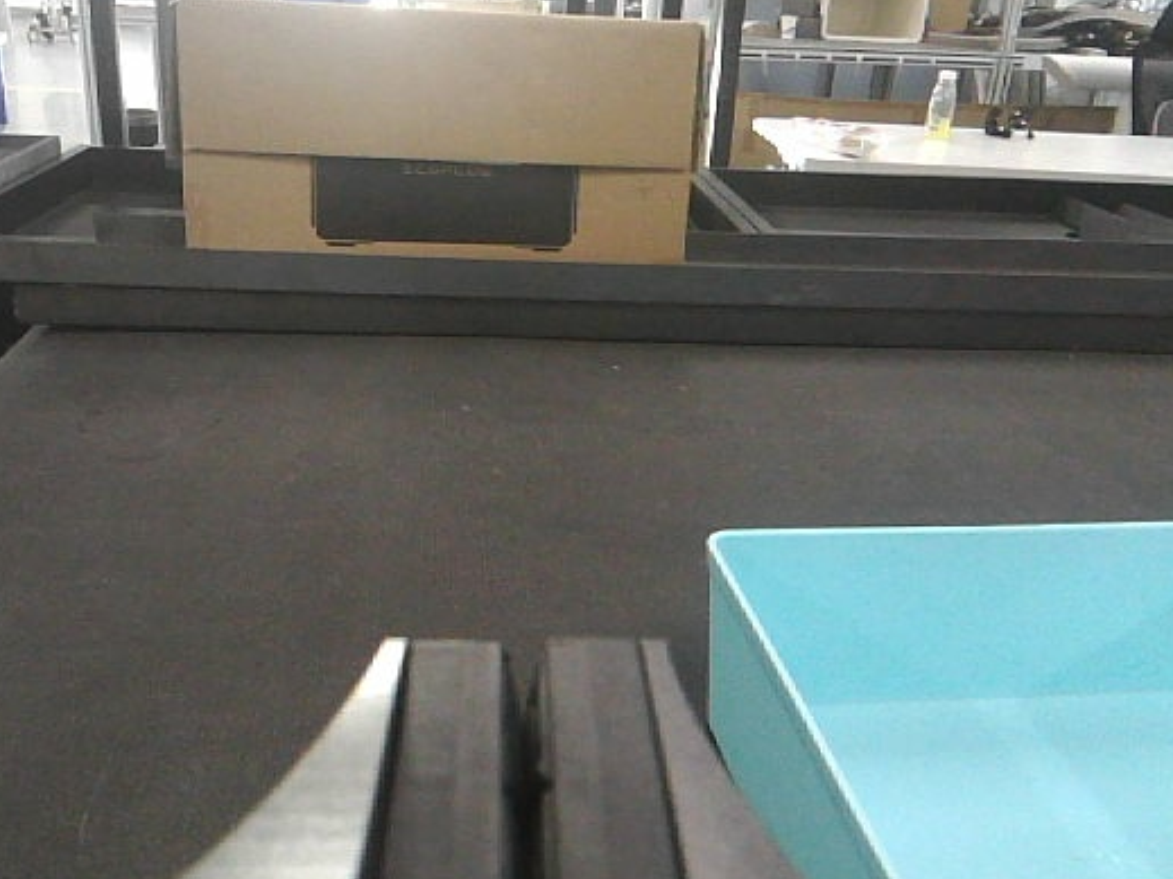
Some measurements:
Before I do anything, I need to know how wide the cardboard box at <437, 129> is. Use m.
I'd say 0.211 meters.
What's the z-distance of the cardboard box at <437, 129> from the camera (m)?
Looks like 0.995 meters.
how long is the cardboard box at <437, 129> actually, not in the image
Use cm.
I'd guess 46.3 centimeters.
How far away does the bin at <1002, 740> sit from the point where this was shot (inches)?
21.6 inches from the camera.
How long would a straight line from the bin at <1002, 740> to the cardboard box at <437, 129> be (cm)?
Around 67.4 centimeters.
